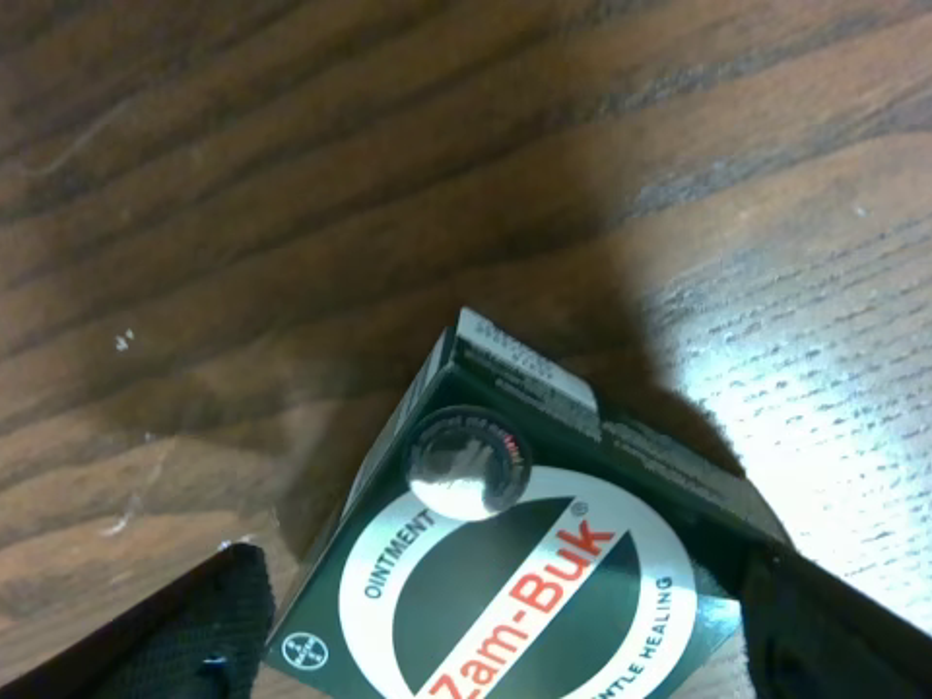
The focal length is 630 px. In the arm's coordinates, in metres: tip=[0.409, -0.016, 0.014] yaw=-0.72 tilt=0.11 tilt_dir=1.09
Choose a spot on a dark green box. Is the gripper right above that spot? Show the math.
Dark green box: at (556, 599)
Going straight down, the gripper lands at: (483, 572)
Error right in the image ≈ 0.010 m
Error up in the image ≈ -0.004 m
Image right, in the arm's axes = (cos(yaw), sin(yaw)) = (cos(-0.72), sin(-0.72)) = (0.752, -0.659)
Image up, in the arm's axes = (-sin(yaw), cos(yaw)) = (0.659, 0.752)
Move = error right × image right + error up × image up = 0.010 × (0.752, -0.659) + (-0.004) × (0.659, 0.752) = (0.005, -0.010) m
Goal = tip + move = (0.409, -0.016) + (0.005, -0.010) = (0.414, -0.026) m
Length of the move = √(0.005² + (-0.010)²) = 0.011 m
Lined up (within 0.02 m)? 0.011 < 0.02, so yes
